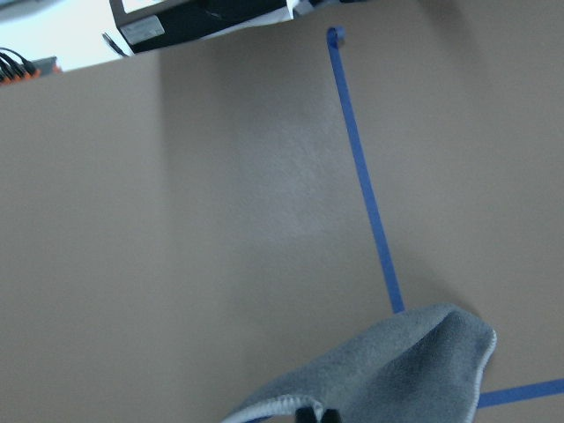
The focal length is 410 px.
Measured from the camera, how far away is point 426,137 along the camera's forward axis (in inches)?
15.42

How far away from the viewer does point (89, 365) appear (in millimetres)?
364

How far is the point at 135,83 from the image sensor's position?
45.1 cm

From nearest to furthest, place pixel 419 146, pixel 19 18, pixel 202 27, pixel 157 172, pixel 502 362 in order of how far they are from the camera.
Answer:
pixel 502 362 → pixel 419 146 → pixel 157 172 → pixel 202 27 → pixel 19 18

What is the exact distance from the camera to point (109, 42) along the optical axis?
60.1cm

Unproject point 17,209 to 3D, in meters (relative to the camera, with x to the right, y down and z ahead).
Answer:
(-0.276, -0.001, 0.422)

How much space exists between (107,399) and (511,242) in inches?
14.84

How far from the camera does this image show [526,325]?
1.090 feet

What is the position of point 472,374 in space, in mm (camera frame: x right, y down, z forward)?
(143, 124, 307)

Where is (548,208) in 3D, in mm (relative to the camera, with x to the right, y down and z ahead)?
(234, -2, 358)

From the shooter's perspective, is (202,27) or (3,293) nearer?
(3,293)

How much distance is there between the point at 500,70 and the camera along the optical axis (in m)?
0.403

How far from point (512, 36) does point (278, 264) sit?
0.331 m

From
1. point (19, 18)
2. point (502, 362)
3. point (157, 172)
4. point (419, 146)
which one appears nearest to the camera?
point (502, 362)

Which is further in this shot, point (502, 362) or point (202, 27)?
point (202, 27)

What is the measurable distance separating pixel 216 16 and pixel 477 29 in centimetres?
33.1

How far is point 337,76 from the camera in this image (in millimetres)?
422

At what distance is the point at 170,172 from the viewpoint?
0.413 meters

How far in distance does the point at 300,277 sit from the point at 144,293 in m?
0.146

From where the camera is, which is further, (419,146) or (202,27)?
(202,27)

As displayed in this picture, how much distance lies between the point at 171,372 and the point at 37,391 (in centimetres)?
12.5

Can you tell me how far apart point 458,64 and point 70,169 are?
0.415 m

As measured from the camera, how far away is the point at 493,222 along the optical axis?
0.360 m
